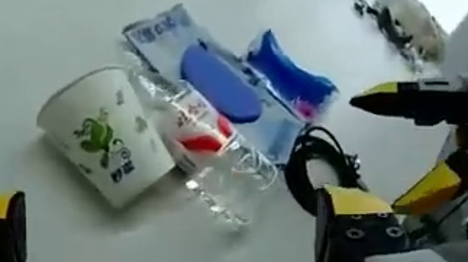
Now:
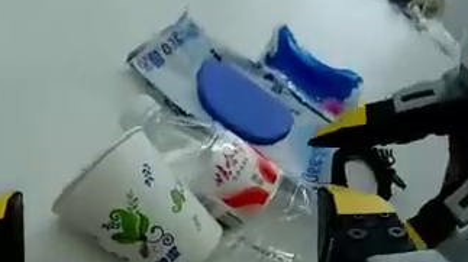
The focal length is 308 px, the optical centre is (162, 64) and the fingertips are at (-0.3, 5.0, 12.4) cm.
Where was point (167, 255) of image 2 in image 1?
[122, 167]
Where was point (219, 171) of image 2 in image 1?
[181, 116]
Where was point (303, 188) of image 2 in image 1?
[261, 163]
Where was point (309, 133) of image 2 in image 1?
[277, 125]
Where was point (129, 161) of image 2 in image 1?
[106, 85]
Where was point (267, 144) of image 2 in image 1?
[236, 121]
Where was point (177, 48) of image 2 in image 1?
[168, 30]
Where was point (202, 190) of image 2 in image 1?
[165, 130]
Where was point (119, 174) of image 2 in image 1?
[96, 92]
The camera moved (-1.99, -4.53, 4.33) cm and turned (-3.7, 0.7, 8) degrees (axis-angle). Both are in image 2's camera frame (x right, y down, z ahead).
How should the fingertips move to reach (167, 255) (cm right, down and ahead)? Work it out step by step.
In image 1: (122, 167)
Lens distortion: too large to triangulate
Depth ≈ 13.8 cm
Right of the camera ≈ 0.3 cm
Down from the camera ≈ 10.0 cm
Offset = (right, down, depth) − fingertips = (0.3, 10.0, 13.8) − (-0.3, 5.0, 12.4) = (0.6, 5.0, 1.4) cm
Between the fingers? no
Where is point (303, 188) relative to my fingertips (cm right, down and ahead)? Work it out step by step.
In image 1: (261, 163)
Lens distortion: too large to triangulate
Depth ≈ 23.0 cm
Right of the camera ≈ 12.2 cm
Down from the camera ≈ 10.7 cm
Offset = (right, down, depth) − fingertips = (12.2, 10.7, 23.0) − (-0.3, 5.0, 12.4) = (12.5, 5.7, 10.6) cm
Between the fingers? no
